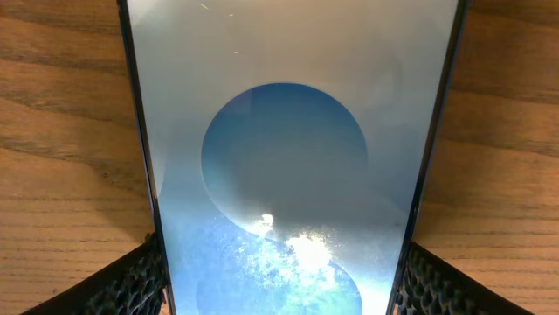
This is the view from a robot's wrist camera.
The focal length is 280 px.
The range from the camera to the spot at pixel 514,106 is 76 millimeters.
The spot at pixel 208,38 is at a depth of 63 millimeters.
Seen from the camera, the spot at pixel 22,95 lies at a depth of 76 millimeters.
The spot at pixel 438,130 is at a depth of 78 millimeters.
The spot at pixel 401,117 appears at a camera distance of 70 millimeters.
